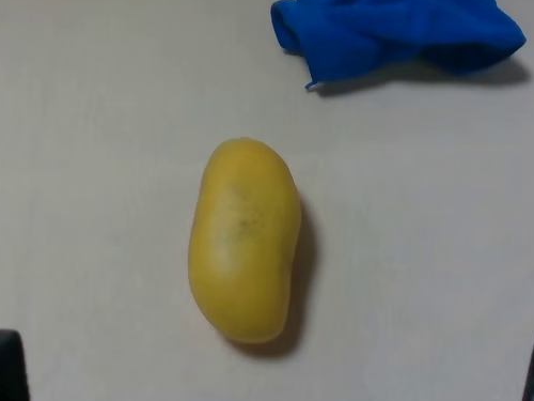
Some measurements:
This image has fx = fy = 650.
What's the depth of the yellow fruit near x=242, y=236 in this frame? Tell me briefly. The yellow fruit near x=242, y=236 sits 34.5cm from the camera.
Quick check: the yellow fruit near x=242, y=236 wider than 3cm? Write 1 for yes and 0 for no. 1
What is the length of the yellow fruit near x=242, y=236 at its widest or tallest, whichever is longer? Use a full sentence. The maximum extent of the yellow fruit near x=242, y=236 is roughly 11.3cm.
